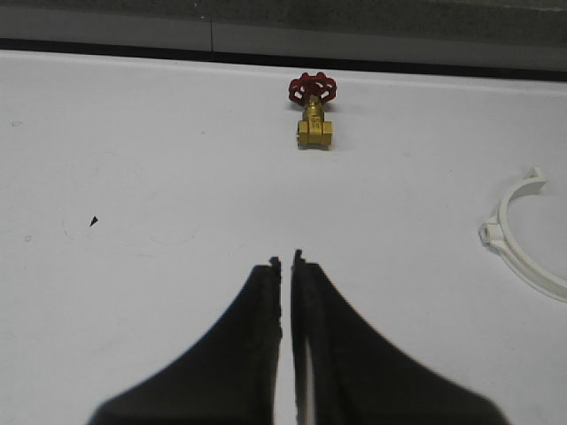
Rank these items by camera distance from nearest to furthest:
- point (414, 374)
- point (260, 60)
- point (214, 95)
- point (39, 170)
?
point (414, 374) < point (39, 170) < point (214, 95) < point (260, 60)

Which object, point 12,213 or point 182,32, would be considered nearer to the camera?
point 12,213

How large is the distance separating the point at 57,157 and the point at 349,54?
0.342 metres

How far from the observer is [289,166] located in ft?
1.423

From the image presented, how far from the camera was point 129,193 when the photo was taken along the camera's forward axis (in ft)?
1.306

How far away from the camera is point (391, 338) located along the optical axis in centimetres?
33.6

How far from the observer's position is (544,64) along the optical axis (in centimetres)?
53.9

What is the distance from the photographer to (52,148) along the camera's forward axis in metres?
0.422

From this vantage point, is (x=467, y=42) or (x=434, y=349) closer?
(x=434, y=349)

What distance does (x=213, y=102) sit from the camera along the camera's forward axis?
481 mm

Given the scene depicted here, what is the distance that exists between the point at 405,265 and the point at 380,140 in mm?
149

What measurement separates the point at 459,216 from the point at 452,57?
223mm

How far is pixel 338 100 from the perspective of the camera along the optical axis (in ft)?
1.635

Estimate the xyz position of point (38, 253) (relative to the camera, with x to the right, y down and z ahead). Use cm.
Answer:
(-19.9, 4.9, 35.5)

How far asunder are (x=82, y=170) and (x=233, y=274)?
0.179 metres

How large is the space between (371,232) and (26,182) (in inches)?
12.42

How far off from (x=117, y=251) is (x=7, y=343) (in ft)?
0.320

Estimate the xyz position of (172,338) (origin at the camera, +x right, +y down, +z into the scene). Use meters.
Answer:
(-0.083, 0.108, 0.323)

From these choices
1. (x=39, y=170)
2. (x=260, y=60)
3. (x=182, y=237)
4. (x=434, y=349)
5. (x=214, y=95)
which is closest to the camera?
(x=434, y=349)

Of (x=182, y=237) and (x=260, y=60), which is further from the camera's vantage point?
(x=260, y=60)

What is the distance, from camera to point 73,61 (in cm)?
50.1

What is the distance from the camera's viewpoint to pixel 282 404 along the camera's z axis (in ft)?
0.987

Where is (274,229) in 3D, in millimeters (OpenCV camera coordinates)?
(-9, 33, 388)
